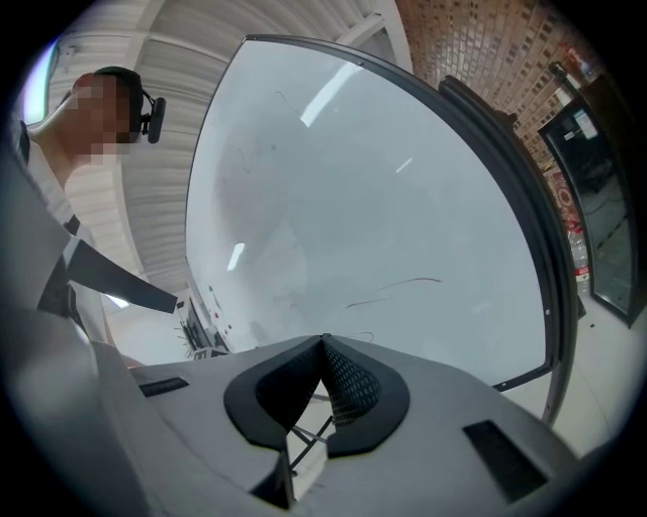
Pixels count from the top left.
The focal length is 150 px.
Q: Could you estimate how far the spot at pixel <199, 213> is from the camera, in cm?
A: 50.7 cm
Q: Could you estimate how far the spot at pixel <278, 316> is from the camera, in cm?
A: 30.8 cm
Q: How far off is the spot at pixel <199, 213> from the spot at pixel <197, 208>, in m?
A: 0.038 m
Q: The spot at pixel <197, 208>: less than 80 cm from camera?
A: yes
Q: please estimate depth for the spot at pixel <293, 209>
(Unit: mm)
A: 209 mm
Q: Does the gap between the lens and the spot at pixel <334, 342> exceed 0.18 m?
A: no
